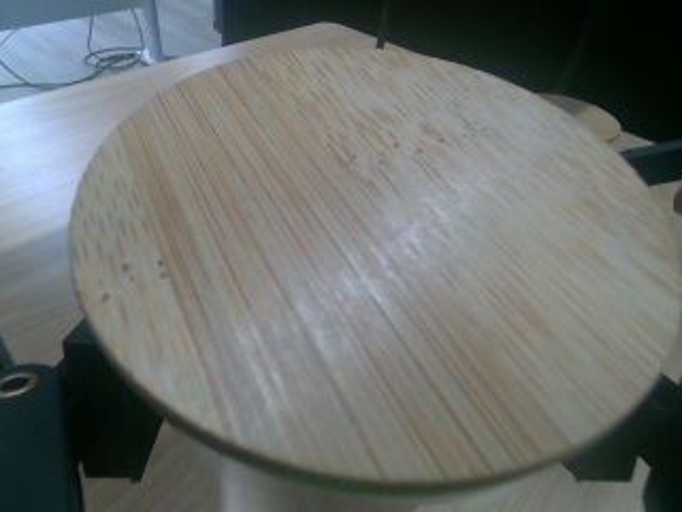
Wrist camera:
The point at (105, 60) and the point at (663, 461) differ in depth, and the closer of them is the point at (663, 461).
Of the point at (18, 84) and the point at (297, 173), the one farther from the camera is the point at (18, 84).
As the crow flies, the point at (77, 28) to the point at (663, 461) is 9 feet.
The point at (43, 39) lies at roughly 7 feet from the camera.
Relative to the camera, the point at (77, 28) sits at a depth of 7 feet.
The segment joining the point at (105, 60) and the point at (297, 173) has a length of 8 feet.
